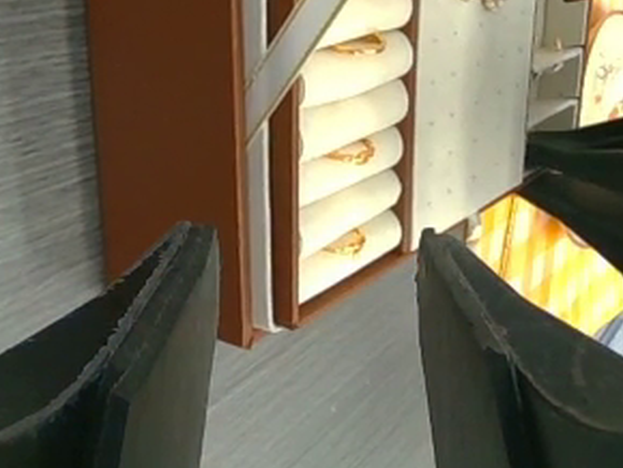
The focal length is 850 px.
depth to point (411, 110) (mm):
283
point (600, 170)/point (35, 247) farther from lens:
point (600, 170)
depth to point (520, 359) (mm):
86
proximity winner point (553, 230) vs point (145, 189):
point (145, 189)
